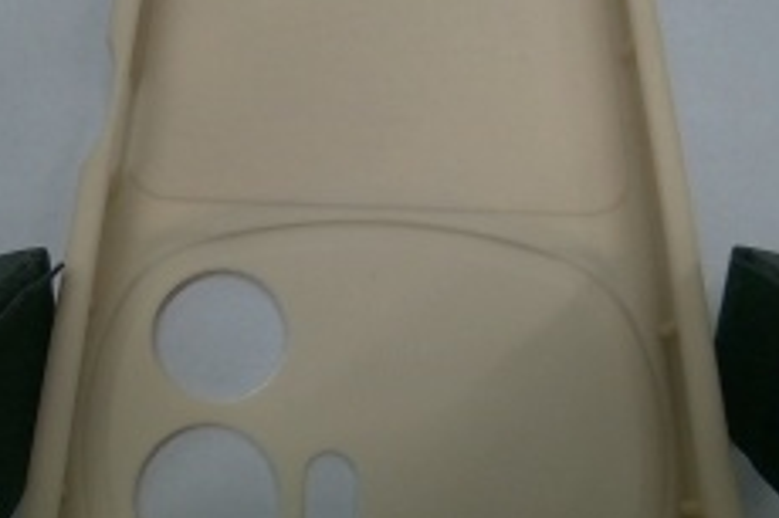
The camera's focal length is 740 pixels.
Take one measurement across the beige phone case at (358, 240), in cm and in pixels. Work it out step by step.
Physical size ~ 8.1 cm
Opposite edges: (72, 240), (692, 240)
Size in the image = 692 - 72 = 620 px
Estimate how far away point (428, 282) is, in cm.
9.1
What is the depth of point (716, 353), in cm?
8.6
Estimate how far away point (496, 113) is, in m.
0.11
